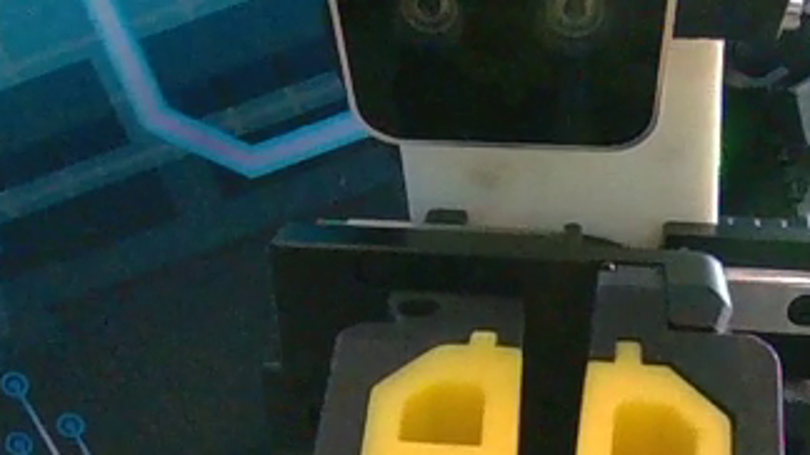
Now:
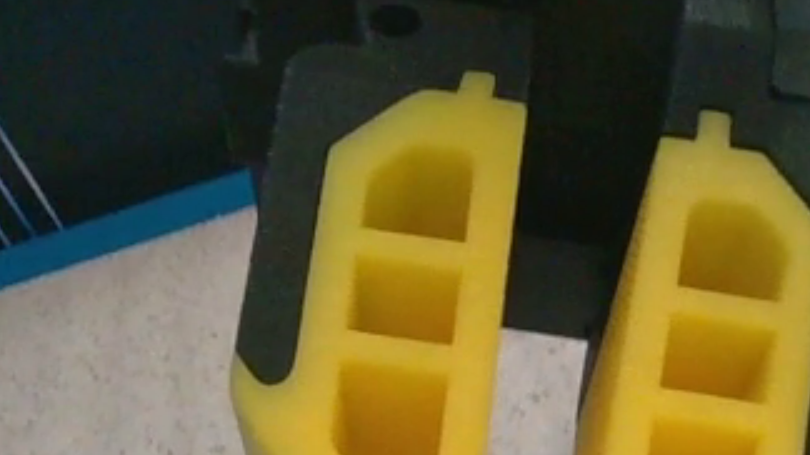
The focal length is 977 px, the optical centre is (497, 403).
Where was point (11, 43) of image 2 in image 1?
[103, 380]
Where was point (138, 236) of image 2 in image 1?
out of view
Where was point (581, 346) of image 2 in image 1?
out of view
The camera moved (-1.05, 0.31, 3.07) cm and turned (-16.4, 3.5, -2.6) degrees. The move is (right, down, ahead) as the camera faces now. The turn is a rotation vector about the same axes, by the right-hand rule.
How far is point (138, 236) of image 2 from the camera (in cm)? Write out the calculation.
Match in image 1: out of view, so can't triangulate
Depth ~ 59.1 cm
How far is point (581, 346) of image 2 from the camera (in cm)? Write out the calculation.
Match in image 1: out of view, so can't triangulate
Depth ~ 42.5 cm
